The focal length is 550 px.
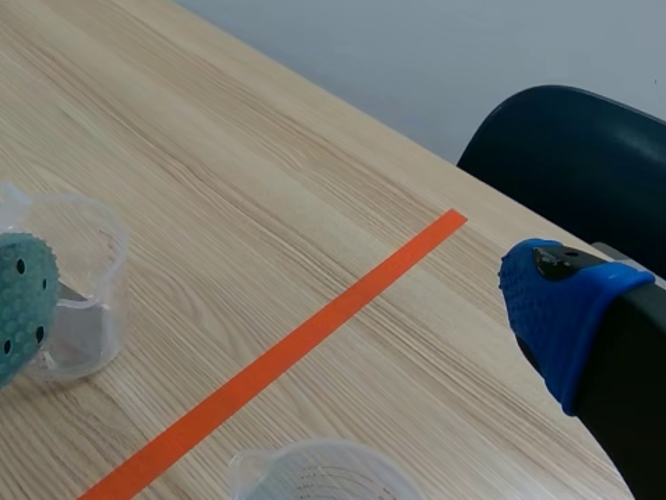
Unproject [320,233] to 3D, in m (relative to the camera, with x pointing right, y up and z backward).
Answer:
(-0.011, 0.014, -0.475)

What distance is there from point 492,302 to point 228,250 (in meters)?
0.220

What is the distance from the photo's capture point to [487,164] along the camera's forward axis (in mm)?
618

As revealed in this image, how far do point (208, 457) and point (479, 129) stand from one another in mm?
458

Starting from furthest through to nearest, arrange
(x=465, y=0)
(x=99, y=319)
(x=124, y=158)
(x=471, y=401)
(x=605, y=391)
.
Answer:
(x=465, y=0)
(x=124, y=158)
(x=471, y=401)
(x=99, y=319)
(x=605, y=391)

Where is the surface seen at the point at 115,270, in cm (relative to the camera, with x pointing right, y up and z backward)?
(-12.0, -1.1, -29.9)

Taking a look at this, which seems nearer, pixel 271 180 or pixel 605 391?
pixel 605 391

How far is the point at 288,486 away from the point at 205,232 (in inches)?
9.66

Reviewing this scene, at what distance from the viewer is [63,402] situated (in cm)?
33.4

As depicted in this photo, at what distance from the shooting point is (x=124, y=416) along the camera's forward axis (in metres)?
0.335

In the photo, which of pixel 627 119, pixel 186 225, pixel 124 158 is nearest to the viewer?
pixel 186 225

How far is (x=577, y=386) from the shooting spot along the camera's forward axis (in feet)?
0.312

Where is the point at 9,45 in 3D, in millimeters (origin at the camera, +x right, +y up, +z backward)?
(-369, 233, -611)

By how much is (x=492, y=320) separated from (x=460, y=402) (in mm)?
85

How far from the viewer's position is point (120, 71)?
23.86 inches

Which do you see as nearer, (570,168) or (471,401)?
(471,401)

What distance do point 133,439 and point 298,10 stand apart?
0.770m

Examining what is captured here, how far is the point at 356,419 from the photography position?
1.176ft

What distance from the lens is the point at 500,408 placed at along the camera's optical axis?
380mm

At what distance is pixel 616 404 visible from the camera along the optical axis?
0.281 ft

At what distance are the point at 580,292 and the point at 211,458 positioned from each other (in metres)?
0.286

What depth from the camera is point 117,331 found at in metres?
0.343

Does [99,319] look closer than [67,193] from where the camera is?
Yes
